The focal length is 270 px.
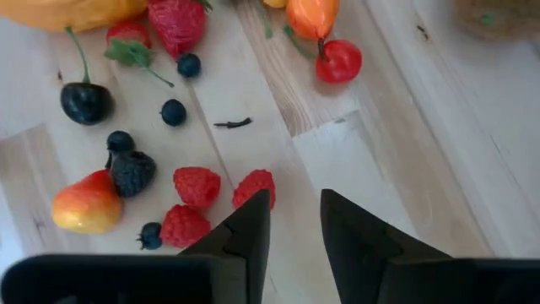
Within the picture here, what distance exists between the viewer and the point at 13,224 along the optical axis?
170mm

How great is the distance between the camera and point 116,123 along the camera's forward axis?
17.2 centimetres

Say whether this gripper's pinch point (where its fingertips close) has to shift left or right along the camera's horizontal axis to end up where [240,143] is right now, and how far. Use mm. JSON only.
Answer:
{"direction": "left", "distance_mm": 28}

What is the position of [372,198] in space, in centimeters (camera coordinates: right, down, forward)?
(6.1, 2.7, 16.2)

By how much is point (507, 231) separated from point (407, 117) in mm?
86

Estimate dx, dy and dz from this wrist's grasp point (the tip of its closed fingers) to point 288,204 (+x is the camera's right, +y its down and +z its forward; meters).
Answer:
(0.001, 0.012, 0.054)

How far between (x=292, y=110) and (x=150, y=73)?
93 millimetres

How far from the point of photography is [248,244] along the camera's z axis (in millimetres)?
63

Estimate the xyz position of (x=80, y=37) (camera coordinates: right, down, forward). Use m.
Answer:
(-0.124, -0.076, 0.179)

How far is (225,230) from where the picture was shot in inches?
2.75

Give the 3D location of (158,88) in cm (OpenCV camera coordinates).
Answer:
(-7.0, -4.1, 17.3)

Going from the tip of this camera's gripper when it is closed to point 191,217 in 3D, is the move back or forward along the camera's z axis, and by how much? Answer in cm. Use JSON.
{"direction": "forward", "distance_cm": 4.1}

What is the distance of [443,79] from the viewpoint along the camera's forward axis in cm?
16.8

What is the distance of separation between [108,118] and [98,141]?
16mm

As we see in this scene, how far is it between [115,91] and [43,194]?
3.08 inches

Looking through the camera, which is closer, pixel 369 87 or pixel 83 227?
pixel 83 227

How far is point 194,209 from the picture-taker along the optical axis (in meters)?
0.159

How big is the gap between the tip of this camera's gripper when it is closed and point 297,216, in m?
0.057

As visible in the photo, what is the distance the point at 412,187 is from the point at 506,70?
9.3 cm

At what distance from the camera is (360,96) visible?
0.552 ft

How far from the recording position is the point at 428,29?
0.171 meters

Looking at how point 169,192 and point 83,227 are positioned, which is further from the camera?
point 169,192

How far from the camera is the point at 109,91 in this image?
0.173 metres

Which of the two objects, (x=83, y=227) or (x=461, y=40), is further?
(x=461, y=40)

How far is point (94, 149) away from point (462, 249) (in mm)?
229
